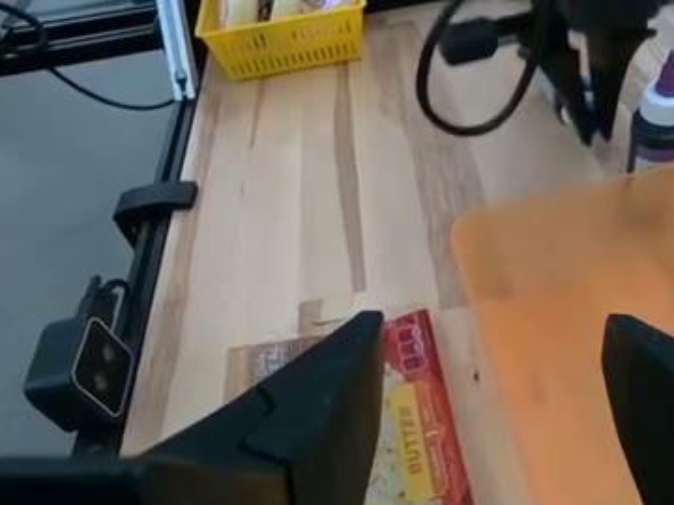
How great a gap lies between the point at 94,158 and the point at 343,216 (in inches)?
76.07

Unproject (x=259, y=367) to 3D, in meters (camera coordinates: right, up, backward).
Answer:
(-0.042, -0.064, -0.354)

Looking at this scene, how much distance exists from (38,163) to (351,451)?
238.5 centimetres

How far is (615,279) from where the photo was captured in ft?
1.148

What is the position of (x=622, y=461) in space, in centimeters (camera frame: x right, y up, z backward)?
(13.9, -10.3, -28.0)

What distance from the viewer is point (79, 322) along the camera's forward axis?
352mm

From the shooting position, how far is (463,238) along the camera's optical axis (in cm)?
32.6

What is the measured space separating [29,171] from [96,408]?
209.0cm

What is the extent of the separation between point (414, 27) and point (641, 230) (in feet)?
1.185

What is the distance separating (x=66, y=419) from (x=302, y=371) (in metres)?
0.303

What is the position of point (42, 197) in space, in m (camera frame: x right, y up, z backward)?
(-0.917, 0.178, -2.084)

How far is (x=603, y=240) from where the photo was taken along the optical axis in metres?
0.342

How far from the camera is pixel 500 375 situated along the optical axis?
0.327m

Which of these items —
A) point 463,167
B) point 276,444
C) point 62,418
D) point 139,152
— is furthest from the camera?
point 139,152

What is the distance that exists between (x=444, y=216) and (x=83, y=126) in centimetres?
219.0

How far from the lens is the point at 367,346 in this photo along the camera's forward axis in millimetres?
91

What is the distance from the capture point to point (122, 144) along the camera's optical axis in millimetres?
2195

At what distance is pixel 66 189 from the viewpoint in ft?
6.823

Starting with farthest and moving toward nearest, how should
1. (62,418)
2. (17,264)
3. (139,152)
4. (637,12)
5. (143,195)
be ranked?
(139,152)
(17,264)
(143,195)
(62,418)
(637,12)

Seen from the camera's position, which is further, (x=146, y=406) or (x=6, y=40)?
(x=6, y=40)

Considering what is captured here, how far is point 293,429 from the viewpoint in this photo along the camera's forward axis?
0.067m

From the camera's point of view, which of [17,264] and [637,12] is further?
[17,264]

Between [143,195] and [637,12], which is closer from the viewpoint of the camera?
[637,12]
